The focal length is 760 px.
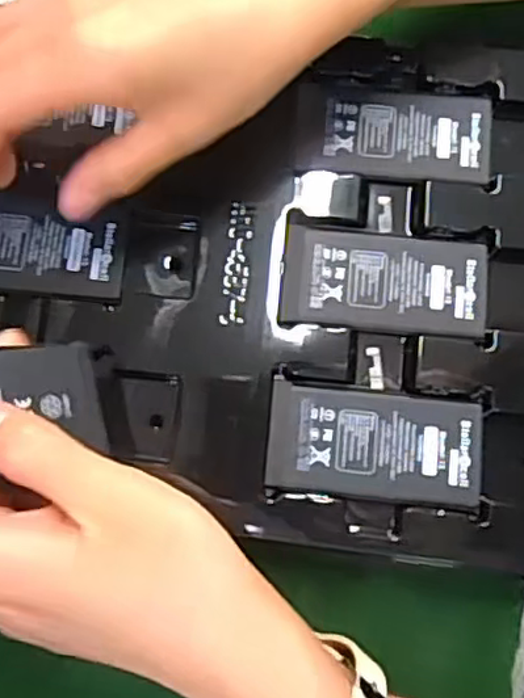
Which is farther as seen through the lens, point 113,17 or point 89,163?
point 89,163

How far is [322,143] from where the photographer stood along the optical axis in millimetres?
343

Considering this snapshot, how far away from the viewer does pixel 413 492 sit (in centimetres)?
32.0

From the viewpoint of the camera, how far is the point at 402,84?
0.35 metres

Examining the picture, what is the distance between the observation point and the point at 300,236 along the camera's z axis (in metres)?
0.34

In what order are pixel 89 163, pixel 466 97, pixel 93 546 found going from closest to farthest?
pixel 93 546
pixel 89 163
pixel 466 97

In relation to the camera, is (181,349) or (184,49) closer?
(184,49)

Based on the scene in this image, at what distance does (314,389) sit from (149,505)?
0.355ft

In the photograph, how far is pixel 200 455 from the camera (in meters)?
0.32

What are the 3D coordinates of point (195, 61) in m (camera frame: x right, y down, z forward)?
(-0.023, -0.099, 0.252)

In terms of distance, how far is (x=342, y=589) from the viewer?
1.114 ft

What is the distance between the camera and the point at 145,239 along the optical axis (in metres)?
0.33

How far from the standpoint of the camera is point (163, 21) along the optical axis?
0.25 meters

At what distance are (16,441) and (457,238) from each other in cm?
20.7

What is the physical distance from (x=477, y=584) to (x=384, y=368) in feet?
0.34

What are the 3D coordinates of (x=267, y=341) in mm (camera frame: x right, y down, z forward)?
(2, -4, 324)

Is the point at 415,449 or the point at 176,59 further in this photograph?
the point at 415,449

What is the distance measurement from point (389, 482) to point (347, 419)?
3.0cm

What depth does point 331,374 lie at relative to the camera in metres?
0.33

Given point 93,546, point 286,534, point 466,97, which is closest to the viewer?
point 93,546

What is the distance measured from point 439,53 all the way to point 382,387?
0.16 metres

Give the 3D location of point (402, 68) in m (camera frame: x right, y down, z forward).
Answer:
(0.065, -0.131, 0.349)

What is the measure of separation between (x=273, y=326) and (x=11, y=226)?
124mm
